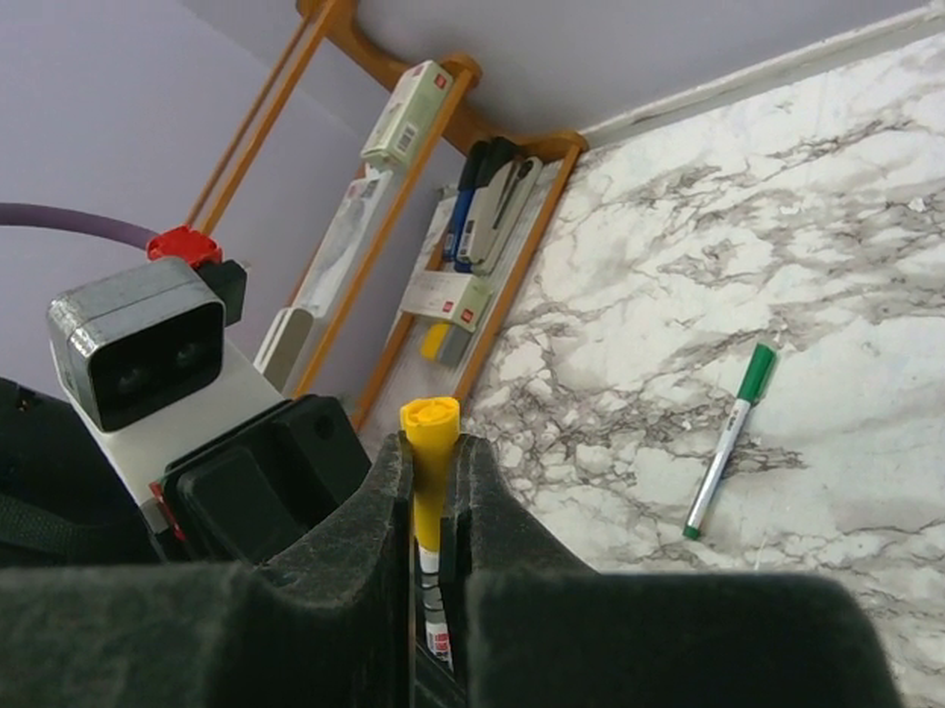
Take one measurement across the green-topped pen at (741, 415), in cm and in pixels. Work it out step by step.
Real span ≈ 13.8 cm
Edges: (692, 538), (768, 348)
Apparent span = √((768 - 692)² + (538 - 348)²) = 205 px
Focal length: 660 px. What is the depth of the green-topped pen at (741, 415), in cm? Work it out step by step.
Depth = focal length · real span / apparent span = 660 · 13.8 / 205 = 44.4 cm
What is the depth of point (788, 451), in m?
0.416
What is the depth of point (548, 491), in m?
0.547
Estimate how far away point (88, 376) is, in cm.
17.3
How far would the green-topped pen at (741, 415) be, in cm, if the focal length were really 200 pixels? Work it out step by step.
Depth = focal length · real span / apparent span = 200 · 13.8 / 205 = 13.5 cm
